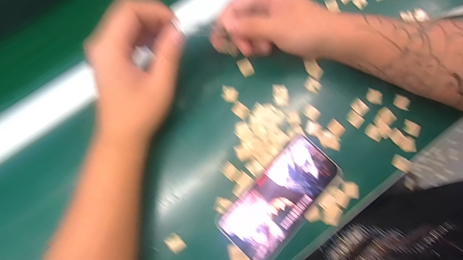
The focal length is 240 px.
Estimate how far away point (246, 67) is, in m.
0.301
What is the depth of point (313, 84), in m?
0.303
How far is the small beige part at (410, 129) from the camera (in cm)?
30.0
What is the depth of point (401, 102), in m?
0.304
